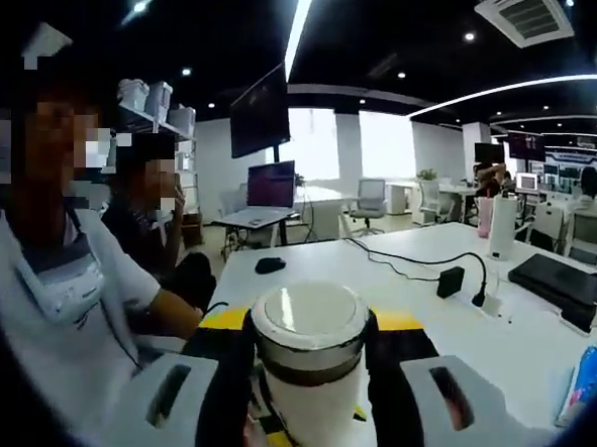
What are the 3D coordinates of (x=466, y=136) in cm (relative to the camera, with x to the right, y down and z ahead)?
(480.6, -245.5, 432.2)

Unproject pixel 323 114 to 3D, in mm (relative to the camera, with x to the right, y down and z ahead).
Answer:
(578, -2566, 4525)

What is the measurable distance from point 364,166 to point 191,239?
161.05 inches

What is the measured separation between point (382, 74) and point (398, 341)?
4.226 m

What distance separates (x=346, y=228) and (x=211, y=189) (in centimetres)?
339.6

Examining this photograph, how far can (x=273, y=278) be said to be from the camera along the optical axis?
0.596m

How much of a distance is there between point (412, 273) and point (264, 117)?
0.857 metres

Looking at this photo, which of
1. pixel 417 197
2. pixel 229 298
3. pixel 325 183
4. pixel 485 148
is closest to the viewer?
pixel 229 298

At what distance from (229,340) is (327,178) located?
488.7 cm

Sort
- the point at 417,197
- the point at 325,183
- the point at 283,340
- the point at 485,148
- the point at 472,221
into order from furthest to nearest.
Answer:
the point at 325,183 > the point at 417,197 > the point at 472,221 > the point at 485,148 > the point at 283,340

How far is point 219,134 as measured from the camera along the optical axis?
436.0cm

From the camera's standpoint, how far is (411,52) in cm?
204.8

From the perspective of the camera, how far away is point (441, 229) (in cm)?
89.6

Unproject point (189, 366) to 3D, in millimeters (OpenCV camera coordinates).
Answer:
(-38, 50, 54)

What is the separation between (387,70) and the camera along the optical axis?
108.80 inches

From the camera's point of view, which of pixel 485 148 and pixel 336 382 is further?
pixel 485 148

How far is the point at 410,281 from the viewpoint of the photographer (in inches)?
19.58

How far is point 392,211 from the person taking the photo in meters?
4.382

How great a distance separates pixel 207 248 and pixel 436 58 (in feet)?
15.947

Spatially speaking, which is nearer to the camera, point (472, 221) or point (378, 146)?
point (472, 221)

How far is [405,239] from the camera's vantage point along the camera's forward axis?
828 mm

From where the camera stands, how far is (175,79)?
2574 millimetres

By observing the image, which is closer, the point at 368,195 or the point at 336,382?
the point at 336,382
